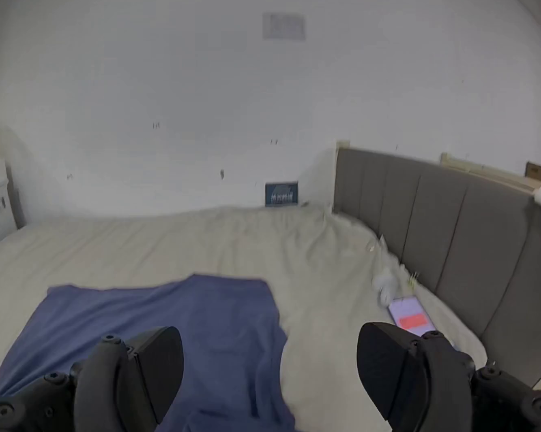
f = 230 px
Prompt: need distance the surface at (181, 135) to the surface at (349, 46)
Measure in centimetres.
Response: Best guess: 101.8 centimetres.

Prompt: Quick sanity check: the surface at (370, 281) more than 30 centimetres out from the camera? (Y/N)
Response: Y

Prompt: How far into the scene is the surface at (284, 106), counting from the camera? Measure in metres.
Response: The surface at (284, 106) sits about 1.081 metres away.

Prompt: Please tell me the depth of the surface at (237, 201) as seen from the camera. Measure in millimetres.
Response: I'd say 1213 millimetres.

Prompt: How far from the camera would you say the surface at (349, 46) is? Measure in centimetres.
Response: About 98.6 centimetres.

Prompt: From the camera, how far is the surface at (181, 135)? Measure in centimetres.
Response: Its depth is about 107.1 centimetres.

